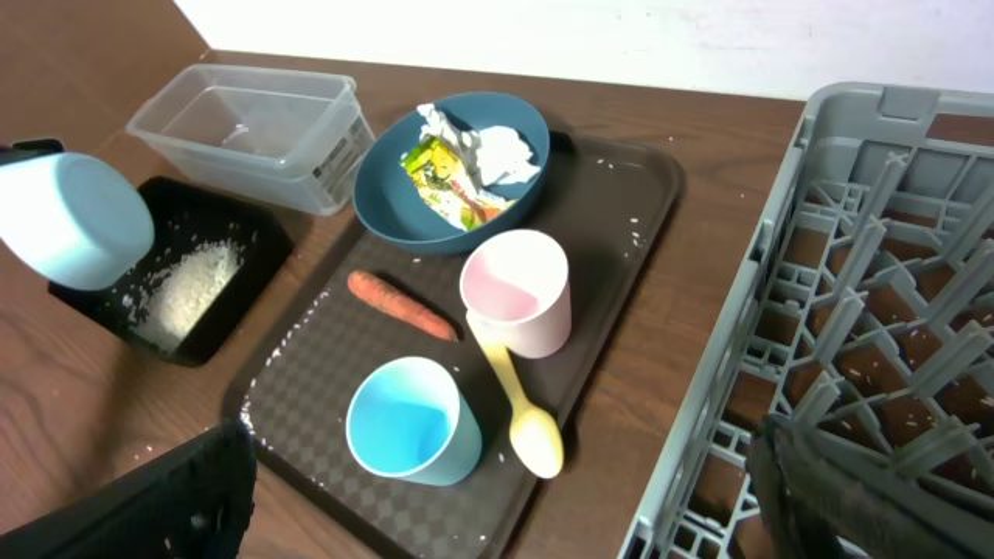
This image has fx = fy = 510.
(1) For alignment with the brown tray near 612,187, what lateral step should the arm take?
Solution: Right: 11.1 cm
(2) Current distance from fingertips to the light blue cup near 412,429?
Solution: 28.2 cm
(3) Could you estimate how far the brown tray near 612,187 is from the camera?
Solution: 47.6 cm
